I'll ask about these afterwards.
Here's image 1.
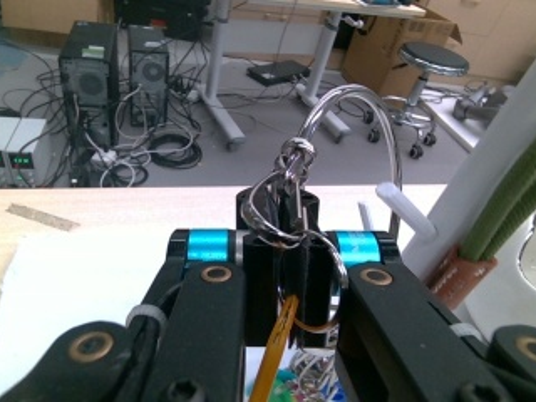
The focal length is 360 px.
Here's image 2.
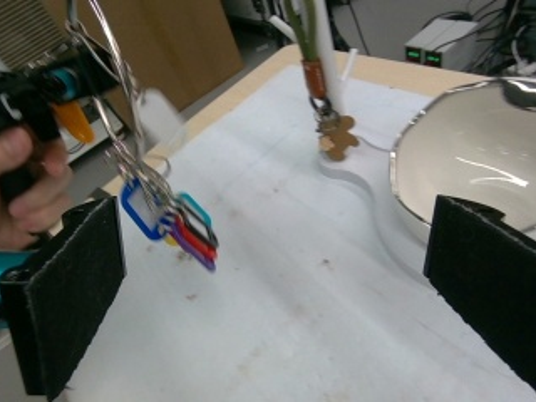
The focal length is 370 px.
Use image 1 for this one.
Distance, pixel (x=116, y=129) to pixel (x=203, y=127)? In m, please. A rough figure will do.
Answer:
0.4
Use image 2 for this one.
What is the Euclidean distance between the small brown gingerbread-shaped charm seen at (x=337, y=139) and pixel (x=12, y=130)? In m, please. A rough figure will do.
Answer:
0.3
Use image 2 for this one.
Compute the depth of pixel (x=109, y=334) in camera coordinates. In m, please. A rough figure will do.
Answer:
0.4
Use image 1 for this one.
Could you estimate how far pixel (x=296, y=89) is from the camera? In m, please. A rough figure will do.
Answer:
2.1
